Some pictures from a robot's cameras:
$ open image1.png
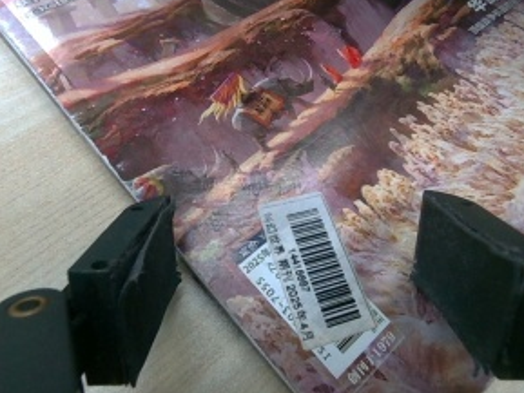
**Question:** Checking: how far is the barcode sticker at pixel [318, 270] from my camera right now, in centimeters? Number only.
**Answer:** 10.9

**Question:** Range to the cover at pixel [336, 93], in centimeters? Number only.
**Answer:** 13.9

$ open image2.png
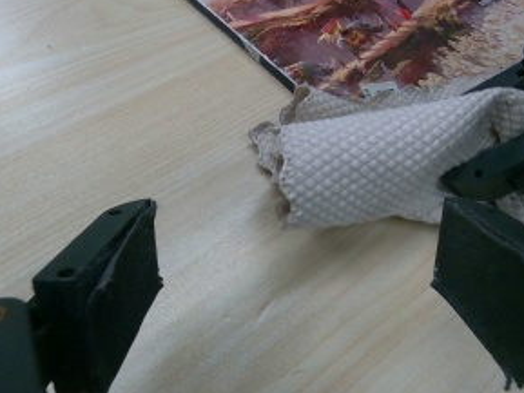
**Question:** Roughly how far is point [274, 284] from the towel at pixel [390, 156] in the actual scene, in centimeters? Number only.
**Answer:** 5.9

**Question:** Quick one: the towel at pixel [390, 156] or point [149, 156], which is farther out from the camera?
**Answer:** point [149, 156]

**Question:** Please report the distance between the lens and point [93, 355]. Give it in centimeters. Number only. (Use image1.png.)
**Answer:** 6.5

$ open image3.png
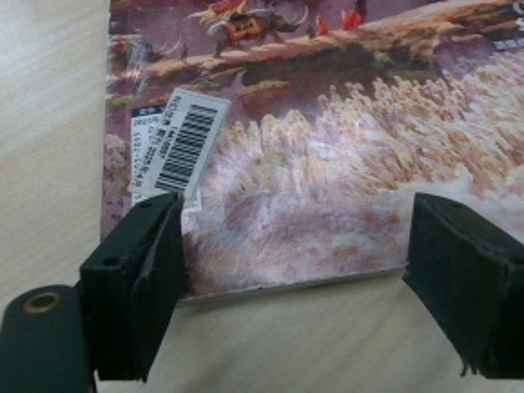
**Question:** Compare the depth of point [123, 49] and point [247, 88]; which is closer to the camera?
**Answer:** point [247, 88]

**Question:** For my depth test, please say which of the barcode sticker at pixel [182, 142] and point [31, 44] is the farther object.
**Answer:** point [31, 44]

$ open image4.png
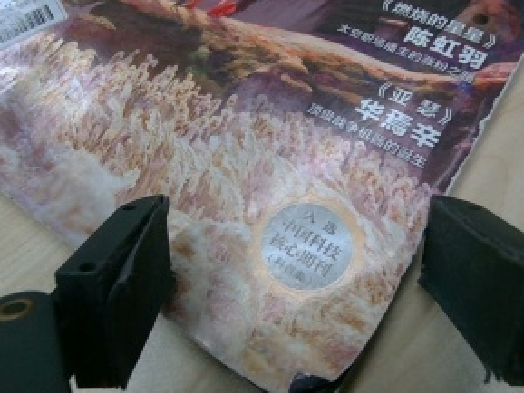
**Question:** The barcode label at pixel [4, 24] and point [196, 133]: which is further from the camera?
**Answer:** barcode label at pixel [4, 24]

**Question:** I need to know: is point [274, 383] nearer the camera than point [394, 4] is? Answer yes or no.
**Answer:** Yes.

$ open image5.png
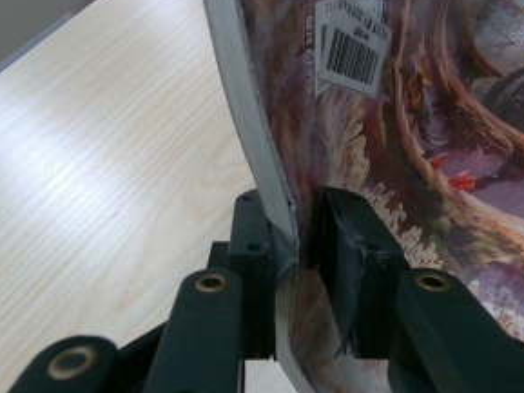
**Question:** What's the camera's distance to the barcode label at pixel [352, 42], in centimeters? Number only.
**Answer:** 11.3

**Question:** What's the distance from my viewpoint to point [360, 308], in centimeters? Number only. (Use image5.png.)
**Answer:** 7.5

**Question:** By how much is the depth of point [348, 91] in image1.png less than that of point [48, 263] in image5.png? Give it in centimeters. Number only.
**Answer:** 7.8

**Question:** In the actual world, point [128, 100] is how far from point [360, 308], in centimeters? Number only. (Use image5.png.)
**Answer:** 26.4

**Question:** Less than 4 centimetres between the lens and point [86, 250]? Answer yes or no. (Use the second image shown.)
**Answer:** No.

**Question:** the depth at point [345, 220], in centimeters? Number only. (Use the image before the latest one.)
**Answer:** 11.4

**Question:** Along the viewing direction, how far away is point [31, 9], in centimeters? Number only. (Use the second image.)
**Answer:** 20.4

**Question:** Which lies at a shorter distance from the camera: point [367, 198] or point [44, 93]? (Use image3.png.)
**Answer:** point [367, 198]

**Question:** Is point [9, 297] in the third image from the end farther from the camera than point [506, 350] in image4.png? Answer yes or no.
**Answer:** Yes.

